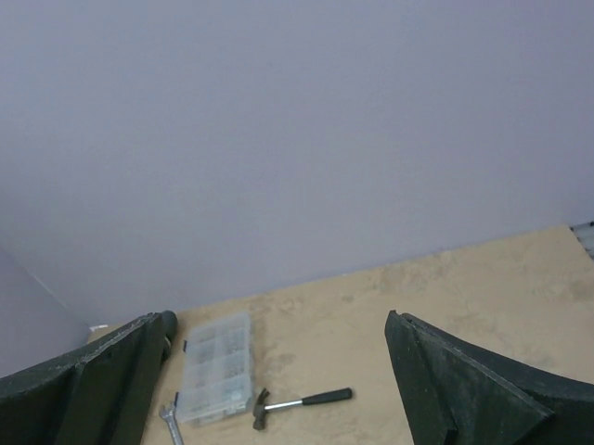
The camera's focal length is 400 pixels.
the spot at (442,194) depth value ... 71 cm
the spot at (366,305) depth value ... 76 cm
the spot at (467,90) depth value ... 60 cm
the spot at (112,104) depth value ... 65 cm
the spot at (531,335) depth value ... 60 cm
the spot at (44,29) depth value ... 58 cm
